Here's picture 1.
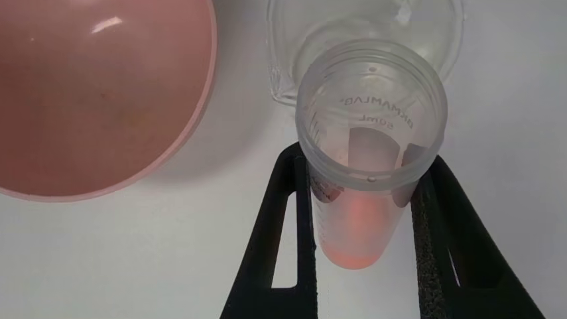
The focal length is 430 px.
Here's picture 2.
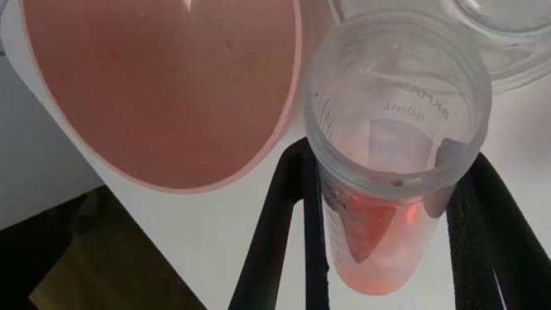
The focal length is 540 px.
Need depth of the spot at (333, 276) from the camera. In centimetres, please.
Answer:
About 31.4 centimeters.
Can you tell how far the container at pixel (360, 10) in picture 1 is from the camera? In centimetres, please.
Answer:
About 27.8 centimeters.
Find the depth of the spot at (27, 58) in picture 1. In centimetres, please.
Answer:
About 26.8 centimeters.
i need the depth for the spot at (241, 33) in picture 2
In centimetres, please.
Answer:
About 28.8 centimeters.
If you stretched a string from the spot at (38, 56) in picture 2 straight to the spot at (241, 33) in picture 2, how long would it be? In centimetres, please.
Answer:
About 9.8 centimeters.
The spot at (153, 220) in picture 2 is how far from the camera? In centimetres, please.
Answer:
About 38.2 centimeters.
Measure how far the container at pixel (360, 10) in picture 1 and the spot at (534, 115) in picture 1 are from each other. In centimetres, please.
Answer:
About 13.5 centimeters.
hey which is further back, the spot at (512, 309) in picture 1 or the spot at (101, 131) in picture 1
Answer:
The spot at (101, 131) in picture 1.
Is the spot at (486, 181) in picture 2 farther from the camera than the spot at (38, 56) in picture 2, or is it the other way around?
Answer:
The spot at (38, 56) in picture 2.
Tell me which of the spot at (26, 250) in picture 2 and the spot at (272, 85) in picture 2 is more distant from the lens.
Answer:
The spot at (26, 250) in picture 2.
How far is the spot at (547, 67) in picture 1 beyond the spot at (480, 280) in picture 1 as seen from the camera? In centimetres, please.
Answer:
About 18.9 centimeters.
